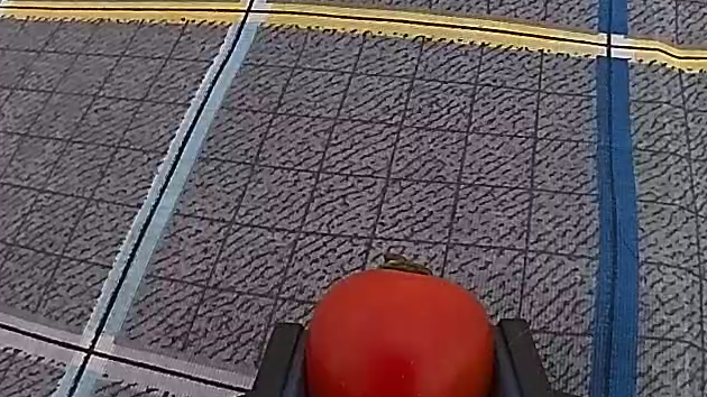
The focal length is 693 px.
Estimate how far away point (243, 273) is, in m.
0.14
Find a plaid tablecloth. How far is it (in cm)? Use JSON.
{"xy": [516, 101], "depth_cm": 17.2}
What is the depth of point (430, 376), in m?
0.10
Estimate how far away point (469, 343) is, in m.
0.11
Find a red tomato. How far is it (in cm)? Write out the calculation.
Pixel: (401, 385)
Edges: (305, 369), (494, 369)
Size in the image = 494 - 305 = 189 px
Real size ~ 3.0 cm
Distance = focal length * real size / size in the image = 693 * 3.0 / 189 = 11.0 cm
